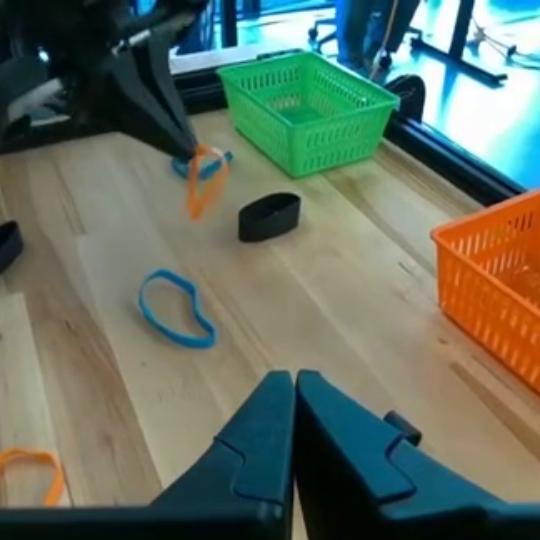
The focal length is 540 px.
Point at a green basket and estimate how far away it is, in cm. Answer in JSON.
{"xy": [290, 82], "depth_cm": 57.0}
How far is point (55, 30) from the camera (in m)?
0.316
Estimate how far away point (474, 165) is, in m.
0.462
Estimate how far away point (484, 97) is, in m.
2.697
